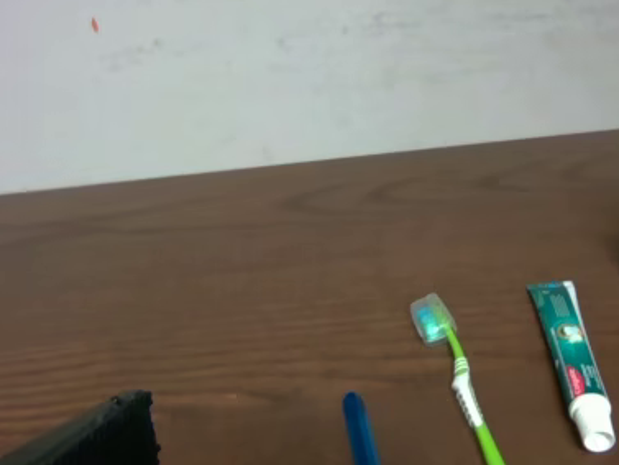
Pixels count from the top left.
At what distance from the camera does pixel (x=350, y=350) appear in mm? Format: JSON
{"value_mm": 357}

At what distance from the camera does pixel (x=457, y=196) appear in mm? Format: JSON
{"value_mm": 515}

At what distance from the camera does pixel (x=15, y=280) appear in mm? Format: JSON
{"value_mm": 498}

